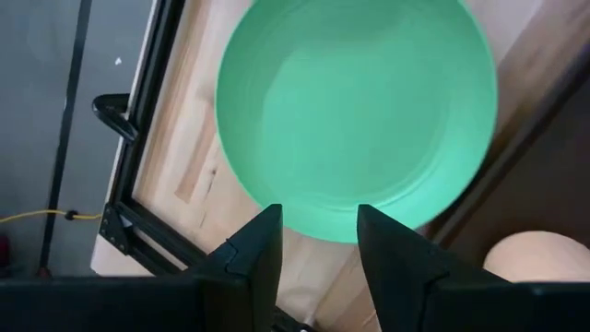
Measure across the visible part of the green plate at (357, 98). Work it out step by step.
Real size ≈ 24.8 cm
Opposite edges: (217, 121), (494, 121)
Apparent size = 494 − 217 = 277 px
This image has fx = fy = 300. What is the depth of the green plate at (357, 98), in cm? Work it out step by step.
Distance = focal length × real size / apparent size = 300 × 24.8 / 277 = 26.9 cm
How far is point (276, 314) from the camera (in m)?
0.376
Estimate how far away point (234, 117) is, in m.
0.317
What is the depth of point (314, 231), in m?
0.304
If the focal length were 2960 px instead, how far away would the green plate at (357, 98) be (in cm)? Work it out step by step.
Distance = focal length × real size / apparent size = 2960 × 24.8 / 277 = 265.0 cm
